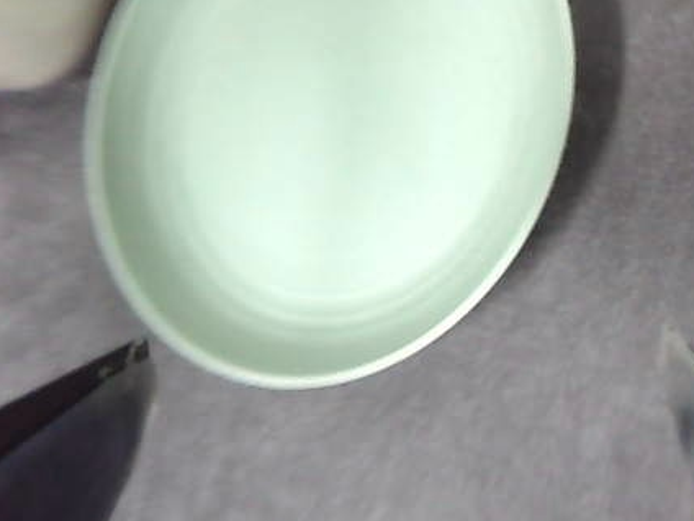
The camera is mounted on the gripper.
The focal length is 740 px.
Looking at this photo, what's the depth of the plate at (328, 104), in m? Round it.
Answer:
approx. 0.27 m
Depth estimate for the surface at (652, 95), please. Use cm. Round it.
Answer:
approx. 23 cm
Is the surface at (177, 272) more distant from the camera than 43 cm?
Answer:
no
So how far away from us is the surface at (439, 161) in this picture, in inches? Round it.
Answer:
approx. 10 in
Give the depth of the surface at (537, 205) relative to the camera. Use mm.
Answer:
approx. 220 mm
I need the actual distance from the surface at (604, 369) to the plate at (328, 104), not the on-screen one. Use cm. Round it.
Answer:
approx. 13 cm
